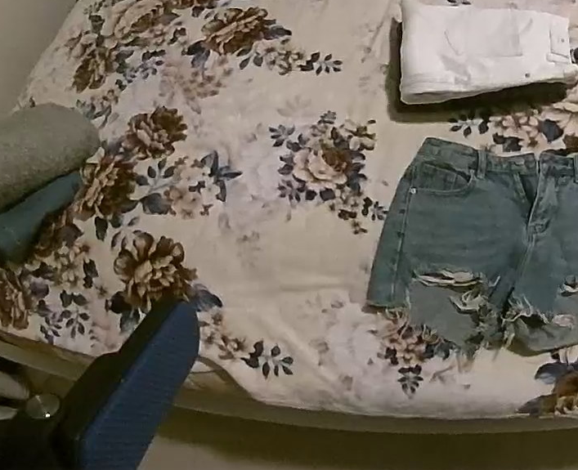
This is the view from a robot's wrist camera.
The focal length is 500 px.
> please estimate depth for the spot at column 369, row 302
About 71.8cm
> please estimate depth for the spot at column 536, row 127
About 74.3cm
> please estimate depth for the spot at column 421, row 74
About 75.8cm
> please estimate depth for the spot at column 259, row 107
About 90.6cm
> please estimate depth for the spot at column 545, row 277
About 64.7cm
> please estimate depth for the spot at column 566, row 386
About 60.5cm
